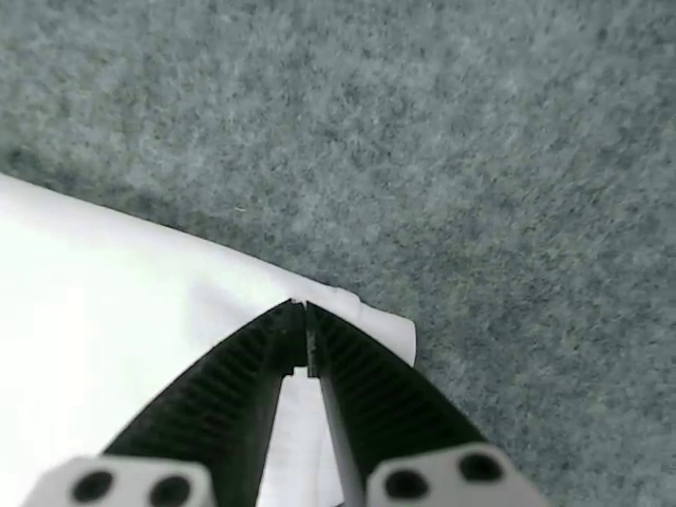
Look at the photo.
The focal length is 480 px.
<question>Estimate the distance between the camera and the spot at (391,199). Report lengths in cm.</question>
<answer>12.9 cm</answer>
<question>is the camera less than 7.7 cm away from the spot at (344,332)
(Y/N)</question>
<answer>N</answer>
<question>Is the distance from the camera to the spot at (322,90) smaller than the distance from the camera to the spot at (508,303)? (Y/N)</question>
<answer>Y</answer>
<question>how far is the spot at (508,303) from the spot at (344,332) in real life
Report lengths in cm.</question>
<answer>5.4 cm</answer>
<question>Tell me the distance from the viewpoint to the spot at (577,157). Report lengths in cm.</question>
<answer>12.7 cm</answer>
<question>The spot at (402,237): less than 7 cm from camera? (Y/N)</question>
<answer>N</answer>
